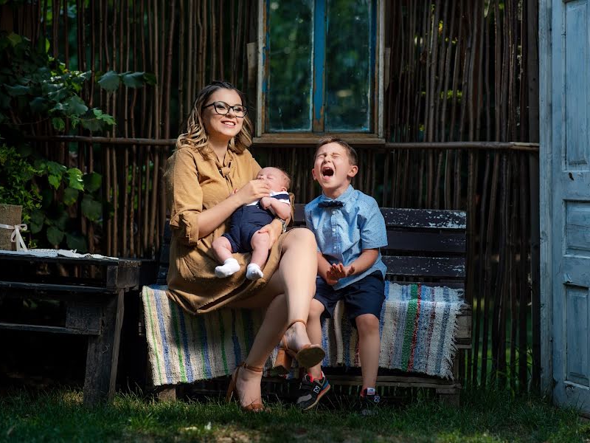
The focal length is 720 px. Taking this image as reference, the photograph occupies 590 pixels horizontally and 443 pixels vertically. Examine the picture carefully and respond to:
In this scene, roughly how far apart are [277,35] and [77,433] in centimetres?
278

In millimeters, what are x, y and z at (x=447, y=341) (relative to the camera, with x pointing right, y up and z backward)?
(792, -623, -3716)

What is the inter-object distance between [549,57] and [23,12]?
3438 millimetres

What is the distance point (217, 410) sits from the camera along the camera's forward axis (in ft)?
11.3

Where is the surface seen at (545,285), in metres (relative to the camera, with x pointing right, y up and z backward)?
(1.45, -0.37, -4.12)

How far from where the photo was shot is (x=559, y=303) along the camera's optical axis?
3.98 meters

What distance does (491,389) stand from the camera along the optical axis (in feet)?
13.9

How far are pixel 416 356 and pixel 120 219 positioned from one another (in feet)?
7.55

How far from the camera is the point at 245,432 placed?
3.12m

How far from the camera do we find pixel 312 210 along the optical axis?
3.99 meters

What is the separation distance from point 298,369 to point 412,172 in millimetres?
1549

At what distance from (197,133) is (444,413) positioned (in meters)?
1.94

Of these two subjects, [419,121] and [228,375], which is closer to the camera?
[228,375]

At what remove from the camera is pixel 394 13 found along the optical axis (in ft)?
15.3

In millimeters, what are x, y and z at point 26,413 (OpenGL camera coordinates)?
(-1303, -928, -3502)

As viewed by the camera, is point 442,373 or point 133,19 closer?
point 442,373

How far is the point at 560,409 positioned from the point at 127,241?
2905 mm

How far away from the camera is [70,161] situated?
5.11 metres

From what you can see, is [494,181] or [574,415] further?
[494,181]

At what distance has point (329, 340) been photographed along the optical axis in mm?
3780

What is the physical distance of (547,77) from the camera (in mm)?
4164
